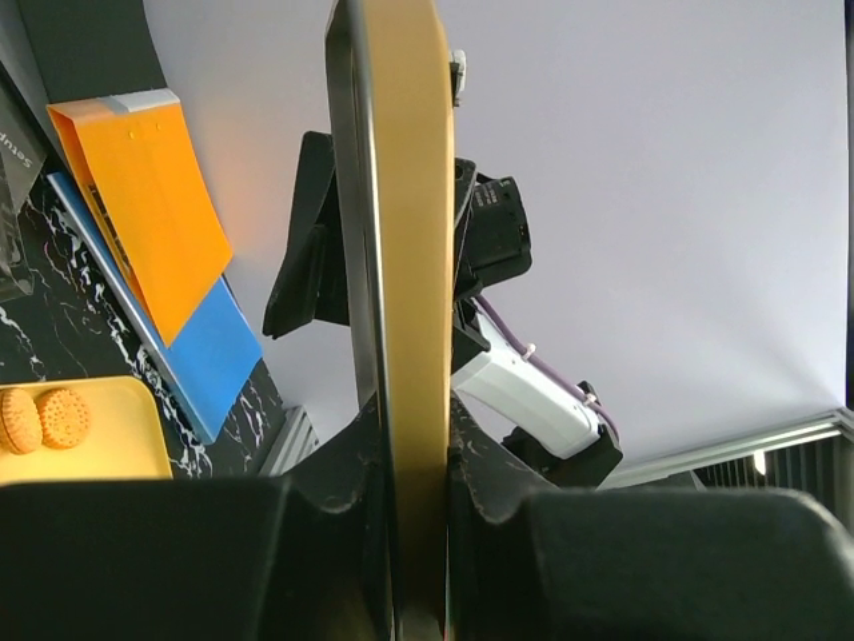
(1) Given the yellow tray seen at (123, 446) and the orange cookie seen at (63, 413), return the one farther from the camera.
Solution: yellow tray
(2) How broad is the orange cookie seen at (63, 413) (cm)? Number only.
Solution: 4.0
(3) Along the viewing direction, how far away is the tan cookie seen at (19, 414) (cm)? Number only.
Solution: 36.5
